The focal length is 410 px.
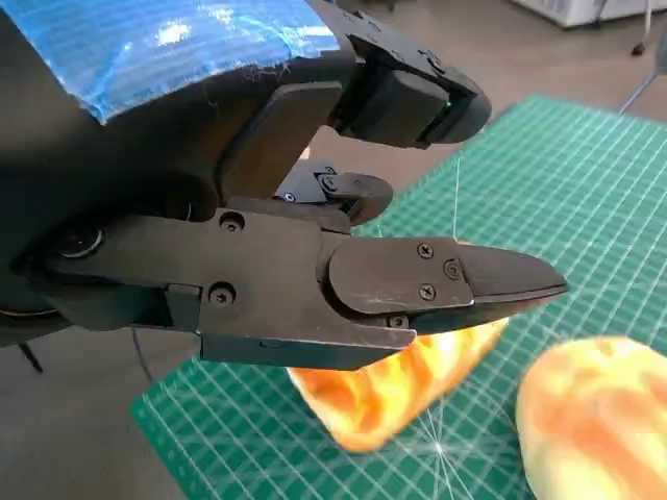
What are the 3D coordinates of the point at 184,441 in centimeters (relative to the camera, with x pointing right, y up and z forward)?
(-6.9, -8.8, 19.0)

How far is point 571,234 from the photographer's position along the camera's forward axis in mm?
262

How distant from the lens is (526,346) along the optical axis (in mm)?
208

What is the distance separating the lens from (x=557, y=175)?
12.08 inches

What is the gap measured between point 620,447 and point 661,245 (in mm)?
175

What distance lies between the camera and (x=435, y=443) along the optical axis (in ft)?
0.59

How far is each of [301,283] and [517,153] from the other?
31.5 centimetres

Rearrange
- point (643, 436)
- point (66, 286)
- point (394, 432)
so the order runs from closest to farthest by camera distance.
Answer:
1. point (66, 286)
2. point (643, 436)
3. point (394, 432)

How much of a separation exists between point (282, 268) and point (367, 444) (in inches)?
4.62

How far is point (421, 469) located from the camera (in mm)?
172

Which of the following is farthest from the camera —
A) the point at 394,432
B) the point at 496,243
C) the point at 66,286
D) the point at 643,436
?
the point at 496,243

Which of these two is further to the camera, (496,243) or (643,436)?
(496,243)

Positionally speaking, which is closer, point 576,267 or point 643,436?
point 643,436

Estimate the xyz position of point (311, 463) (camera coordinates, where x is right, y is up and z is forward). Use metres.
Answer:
(-0.009, -0.092, 0.178)

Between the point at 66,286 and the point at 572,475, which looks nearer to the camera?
the point at 66,286

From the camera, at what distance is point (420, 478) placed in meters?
0.17

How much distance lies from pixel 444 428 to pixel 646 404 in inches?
3.06

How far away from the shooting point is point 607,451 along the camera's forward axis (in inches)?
5.14

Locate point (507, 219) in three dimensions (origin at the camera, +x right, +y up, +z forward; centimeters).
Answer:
(11.9, 2.3, 27.8)

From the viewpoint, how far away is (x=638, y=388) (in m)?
0.14

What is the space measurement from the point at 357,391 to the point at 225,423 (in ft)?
0.25

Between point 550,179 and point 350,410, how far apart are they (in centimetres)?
24.4

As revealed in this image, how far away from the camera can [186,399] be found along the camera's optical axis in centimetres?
20.5
